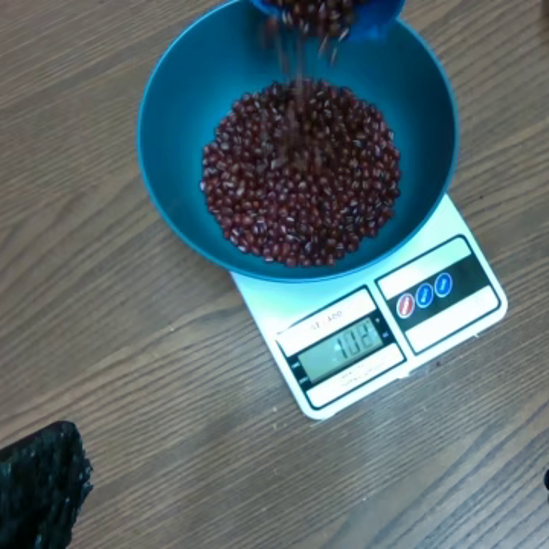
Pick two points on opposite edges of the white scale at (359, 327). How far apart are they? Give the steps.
Real size ~ 15.1 cm
Edge pixels: (270, 350), (477, 246)
Size in pixels = sqrt((477 - 270)**2 + (350 - 246)**2) = 232 px
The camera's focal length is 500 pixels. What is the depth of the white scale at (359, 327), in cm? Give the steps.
Distance from the camera = focal length * real size / size in pixels = 500 * 15.1 / 232 = 32.5 cm
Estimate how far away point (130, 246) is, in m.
0.348
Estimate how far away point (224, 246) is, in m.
0.293
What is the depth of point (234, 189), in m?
0.304
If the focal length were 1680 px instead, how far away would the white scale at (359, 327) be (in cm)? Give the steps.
Distance from the camera = focal length * real size / size in pixels = 1680 * 15.1 / 232 = 109.3 cm
